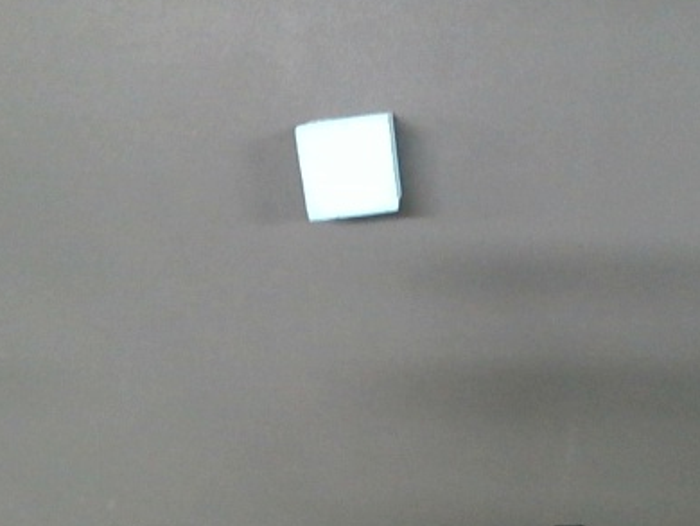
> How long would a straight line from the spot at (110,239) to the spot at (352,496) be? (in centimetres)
27.5cm
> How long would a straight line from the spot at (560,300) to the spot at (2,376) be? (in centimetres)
44.1cm
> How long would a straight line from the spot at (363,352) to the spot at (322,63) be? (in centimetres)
21.0cm
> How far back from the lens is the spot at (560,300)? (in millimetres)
502mm
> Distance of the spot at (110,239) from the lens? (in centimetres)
53.1cm
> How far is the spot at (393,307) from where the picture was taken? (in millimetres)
519mm
